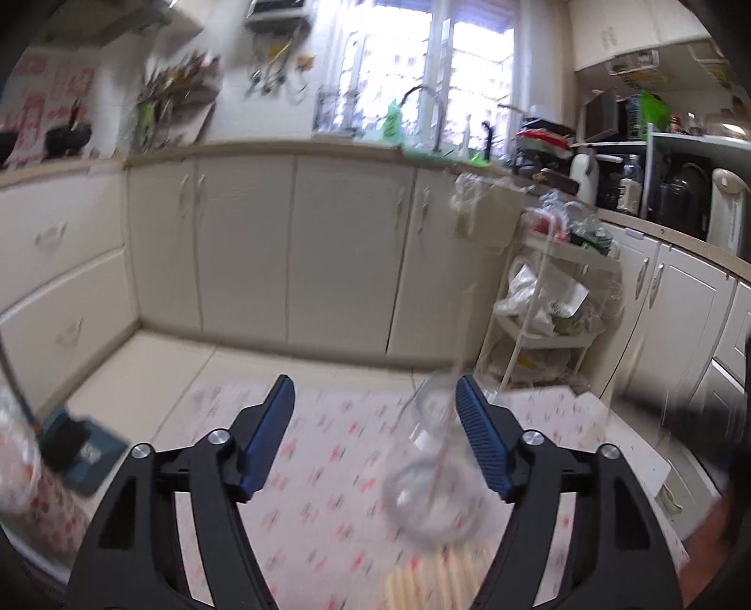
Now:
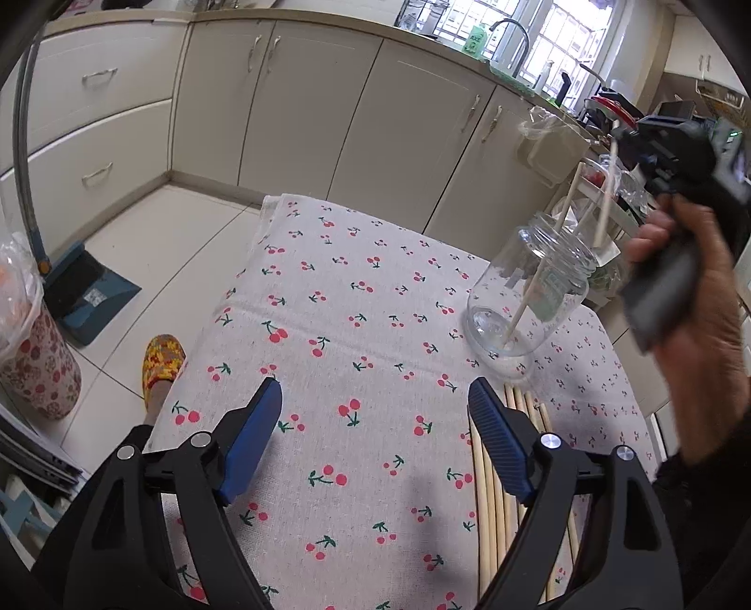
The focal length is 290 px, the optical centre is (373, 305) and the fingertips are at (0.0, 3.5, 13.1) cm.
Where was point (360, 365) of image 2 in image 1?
[272, 566]
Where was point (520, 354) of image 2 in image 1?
[456, 504]
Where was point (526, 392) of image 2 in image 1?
[463, 545]
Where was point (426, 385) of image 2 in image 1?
[339, 573]
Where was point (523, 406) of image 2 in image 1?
[457, 564]
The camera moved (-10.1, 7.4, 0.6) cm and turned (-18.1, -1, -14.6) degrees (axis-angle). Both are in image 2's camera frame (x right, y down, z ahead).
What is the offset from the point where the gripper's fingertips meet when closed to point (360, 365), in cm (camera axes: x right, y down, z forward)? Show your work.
Match in image 1: (272, 566)
Lens distortion: too large to triangulate
Depth ≈ 18.3 cm
Right of the camera = (x - centre x) · depth / focal length = (360 - 373) · 18.3 / 290 = -0.8 cm
Down from the camera = (y - centre y) · depth / focal length = (365 - 305) · 18.3 / 290 = 3.8 cm
From the fingertips = (right, down, depth) - fingertips = (-0.8, 3.8, 18.3) - (0.0, 3.5, 13.1) = (-0.8, 0.3, 5.2) cm
Between the fingers? no
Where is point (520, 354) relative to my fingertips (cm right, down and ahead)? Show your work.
Match in image 1: (456, 504)
Lens distortion: too large to triangulate
Depth ≈ 23.5 cm
Right of the camera ≈ 13.2 cm
Down from the camera ≈ 4.4 cm
From the fingertips = (right, down, depth) - fingertips = (13.2, 4.4, 23.5) - (0.0, 3.5, 13.1) = (13.2, 0.9, 10.4) cm
Between the fingers? no
